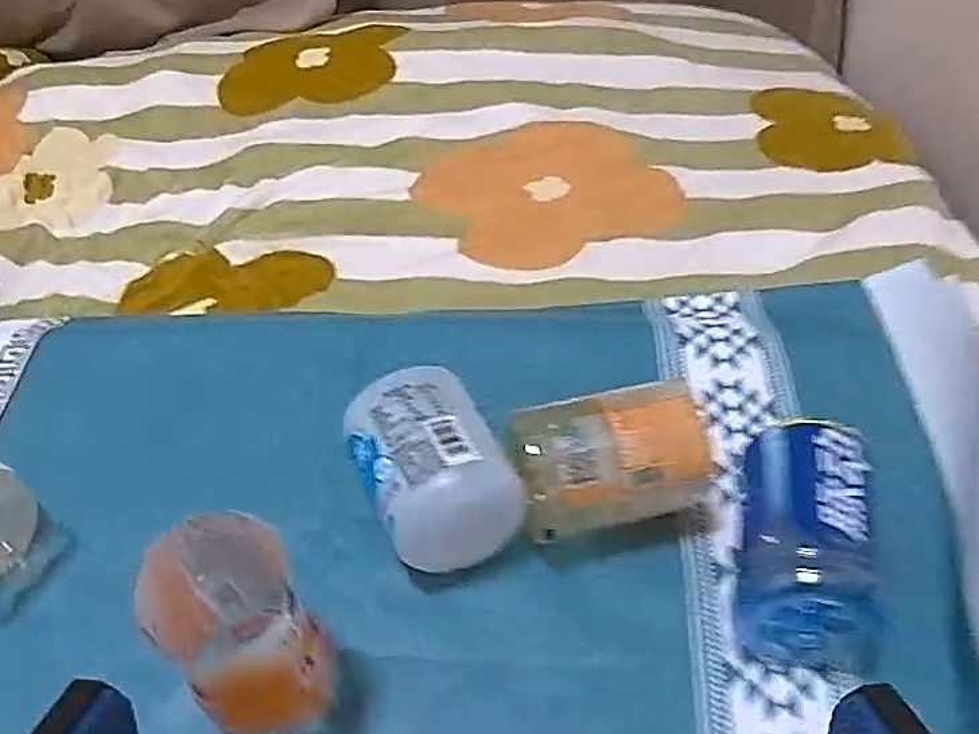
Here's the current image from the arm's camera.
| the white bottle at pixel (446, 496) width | 5.7 cm. |
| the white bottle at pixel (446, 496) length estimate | 9.1 cm. |
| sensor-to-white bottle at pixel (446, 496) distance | 32.7 cm. |
